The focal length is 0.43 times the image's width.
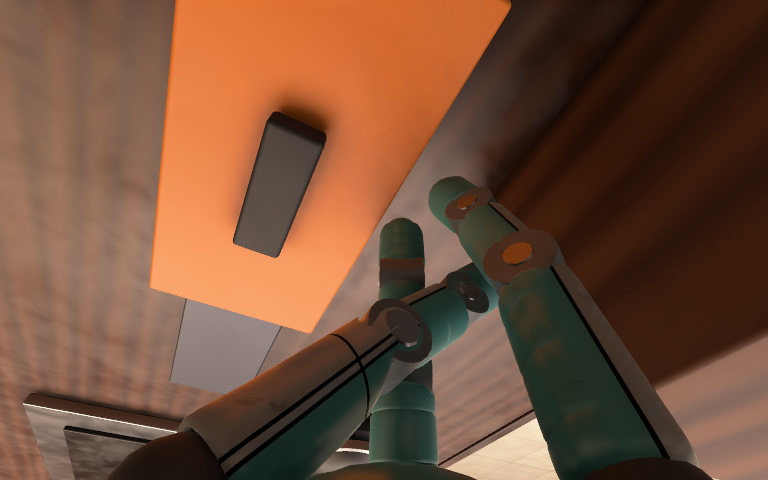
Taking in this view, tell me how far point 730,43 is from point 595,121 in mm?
49

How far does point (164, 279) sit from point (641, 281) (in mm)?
203

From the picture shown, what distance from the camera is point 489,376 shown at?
1.197 ft

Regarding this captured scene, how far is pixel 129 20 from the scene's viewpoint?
163 millimetres

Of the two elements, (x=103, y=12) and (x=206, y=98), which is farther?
(x=103, y=12)

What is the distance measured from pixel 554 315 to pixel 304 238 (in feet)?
0.375

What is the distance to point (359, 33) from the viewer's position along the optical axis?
0.343 feet

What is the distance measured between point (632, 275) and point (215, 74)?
15.3 centimetres

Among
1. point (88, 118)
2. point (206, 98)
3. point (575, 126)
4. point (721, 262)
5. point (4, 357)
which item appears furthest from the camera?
point (4, 357)

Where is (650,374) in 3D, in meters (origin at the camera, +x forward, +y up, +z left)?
(0.102, -0.039, -0.078)

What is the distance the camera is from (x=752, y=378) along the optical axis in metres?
0.095

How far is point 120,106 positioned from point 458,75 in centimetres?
18.5

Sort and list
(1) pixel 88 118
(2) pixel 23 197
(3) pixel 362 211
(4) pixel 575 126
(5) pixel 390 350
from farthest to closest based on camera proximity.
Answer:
1. (2) pixel 23 197
2. (1) pixel 88 118
3. (4) pixel 575 126
4. (3) pixel 362 211
5. (5) pixel 390 350

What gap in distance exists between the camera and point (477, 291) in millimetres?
110

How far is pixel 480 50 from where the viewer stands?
107 millimetres

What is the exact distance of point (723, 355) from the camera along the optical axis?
0.292 feet

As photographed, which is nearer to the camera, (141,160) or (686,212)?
(686,212)

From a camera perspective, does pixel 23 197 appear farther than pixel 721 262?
Yes

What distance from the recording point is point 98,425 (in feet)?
1.374

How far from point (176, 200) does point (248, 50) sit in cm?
7.1

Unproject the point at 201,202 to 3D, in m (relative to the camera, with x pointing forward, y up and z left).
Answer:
(0.144, 0.016, 0.076)

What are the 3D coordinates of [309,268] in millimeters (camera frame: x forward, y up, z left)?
(168, -14, 36)

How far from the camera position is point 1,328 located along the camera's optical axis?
32.0 centimetres
